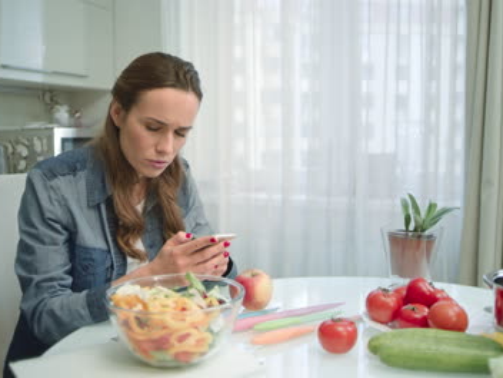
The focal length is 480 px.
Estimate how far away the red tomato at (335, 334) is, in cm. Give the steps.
Edge pixels: (317, 336), (357, 336)
Physical size ~ 7.0 cm
Apparent size = 357 - 317 = 40 px
Distance = focal length * physical size / apparent size = 480 * 7.0 / 40 = 84.0 cm
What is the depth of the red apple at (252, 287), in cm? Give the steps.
Edge pixels: (254, 269), (254, 310)
Physical size ~ 9.0 cm
Apparent size = 310 - 269 = 41 px
Distance = focal length * physical size / apparent size = 480 * 9.0 / 41 = 105.4 cm
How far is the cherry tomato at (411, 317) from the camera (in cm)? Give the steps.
Edge pixels: (394, 321), (427, 321)
Physical size ~ 6.4 cm
Apparent size = 427 - 394 = 33 px
Distance = focal length * physical size / apparent size = 480 * 6.4 / 33 = 93.1 cm
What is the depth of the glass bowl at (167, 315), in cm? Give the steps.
Edge pixels: (107, 303), (242, 303)
Physical size ~ 20.5 cm
Apparent size = 242 - 107 = 135 px
Distance = focal length * physical size / apparent size = 480 * 20.5 / 135 = 72.9 cm
